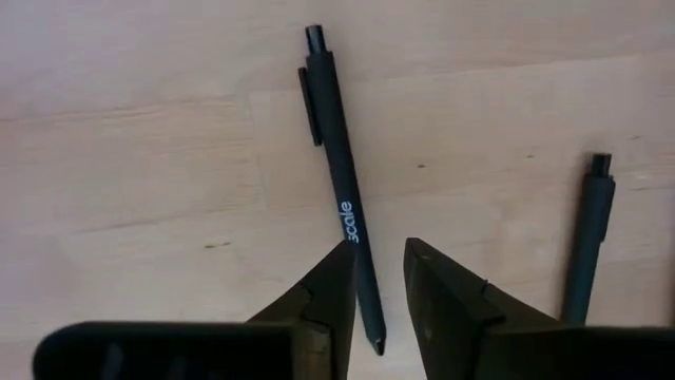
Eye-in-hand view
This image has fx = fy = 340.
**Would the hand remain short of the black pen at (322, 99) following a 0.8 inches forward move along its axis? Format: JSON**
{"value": true}

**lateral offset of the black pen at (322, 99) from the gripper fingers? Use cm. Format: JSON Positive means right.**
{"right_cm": -1.7}

